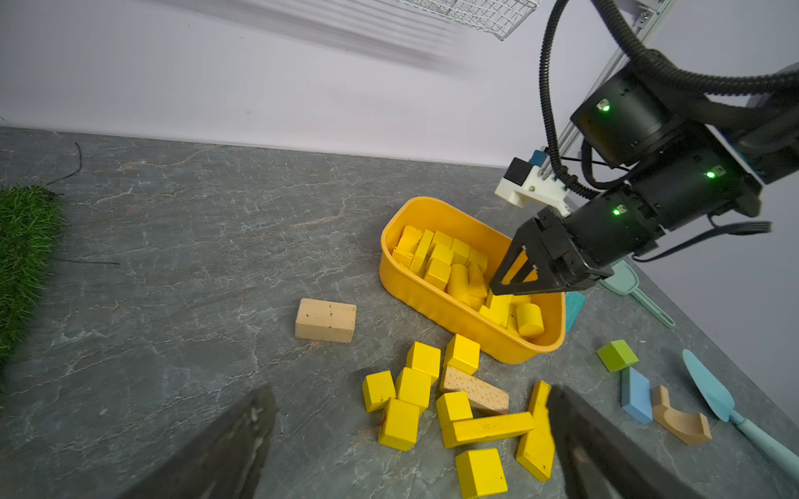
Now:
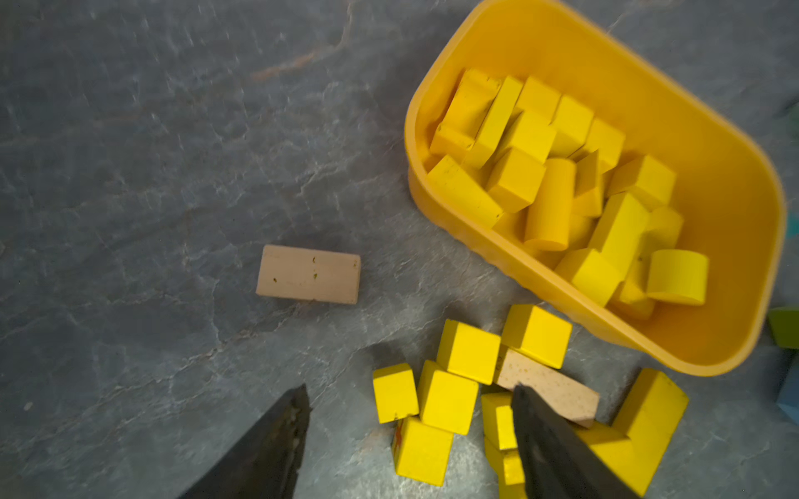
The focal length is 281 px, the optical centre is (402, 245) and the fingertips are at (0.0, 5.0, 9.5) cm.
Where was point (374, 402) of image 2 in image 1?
[363, 405]
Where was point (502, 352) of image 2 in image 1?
[444, 369]
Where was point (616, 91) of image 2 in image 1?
[477, 236]
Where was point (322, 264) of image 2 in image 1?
[335, 308]
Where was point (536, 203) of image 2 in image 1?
[449, 283]
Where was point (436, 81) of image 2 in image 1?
[393, 225]
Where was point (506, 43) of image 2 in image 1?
[423, 216]
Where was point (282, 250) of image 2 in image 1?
[312, 301]
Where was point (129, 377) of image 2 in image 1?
[188, 390]
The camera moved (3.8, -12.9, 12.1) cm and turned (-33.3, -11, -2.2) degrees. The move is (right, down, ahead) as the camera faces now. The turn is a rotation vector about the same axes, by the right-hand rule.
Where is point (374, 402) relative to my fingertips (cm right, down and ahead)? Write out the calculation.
In image 1: (363, 405)
Lens distortion: small
Without the rotation = (363, 405) rotated by (33.3, 11, 2.2) degrees = (418, 226)
Shift in y = 226 − 402 = -176 px
Pixels from centre = 226 − 245 = -19 px
Depth = (focal length × move down − pixels from centre × move ahead) / shift = (281 × (-12.9) − (-19) × 12.1) / (-176) = (-3624.9 − (-229.9)) / (-176) = -3395 / (-176) = 19.3 cm
Right of the camera ≈ -2.0 cm
Down from the camera ≈ 10.1 cm
From the fingertips = (right, down, depth) − fingertips = (-2.0, 10.1, 19.3) − (0.0, 5.0, 9.5) = (-2.0, 5.1, 9.8) cm
Between the fingers? no
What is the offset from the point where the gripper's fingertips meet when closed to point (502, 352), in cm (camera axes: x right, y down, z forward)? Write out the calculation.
In image 1: (444, 369)
Lens distortion: small
Without the rotation = (444, 369) rotated by (33.3, 11, 2.2) degrees = (496, 202)
Shift in y = 202 − 352 = -150 px
Pixels from centre = 202 − 245 = -43 px
Depth = (focal length × move down − pixels from centre × move ahead) / shift = (281 × (-12.9) − (-43) × 12.1) / (-150) = (-3624.9 − (-520.3)) / (-150) = -3104.6 / (-150) = 20.7 cm
Right of the camera ≈ 7.3 cm
Down from the camera ≈ 7.4 cm
From the fingertips = (right, down, depth) − fingertips = (7.3, 7.4, 20.7) − (0.0, 5.0, 9.5) = (7.3, 2.4, 11.2) cm
Between the fingers? no
